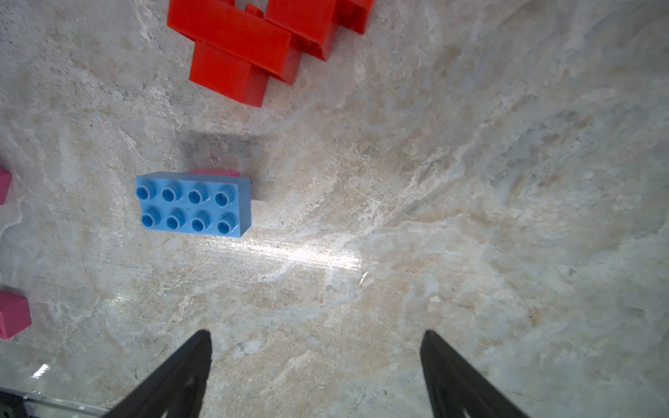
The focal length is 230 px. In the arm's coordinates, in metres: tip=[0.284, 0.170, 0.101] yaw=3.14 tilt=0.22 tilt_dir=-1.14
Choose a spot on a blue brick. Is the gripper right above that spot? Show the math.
Blue brick: pixel (189, 203)
Spot straight below the gripper: (333, 246)
Offset right in the picture ≈ -0.084 m
Offset up in the picture ≈ 0.039 m
Picture right, in the arm's axes = (cos(yaw), sin(yaw)) = (cos(3.14), sin(3.14)) = (-1.000, 0.002)
Picture up, in the arm's axes = (-sin(yaw), cos(yaw)) = (-0.002, -1.000)
Move = offset right * picture right + offset up * picture up = -0.084 * (-1.000, 0.002) + 0.039 * (-0.002, -1.000) = (0.084, -0.039) m
New position = tip + move = (0.284, 0.170) + (0.084, -0.039) = (0.368, 0.131) m
Distance to move = sqrt(0.084^2 + (-0.039)^2) = 0.093 m
Lined up (within 0.02 m)? 0.093 >= 0.02, so no
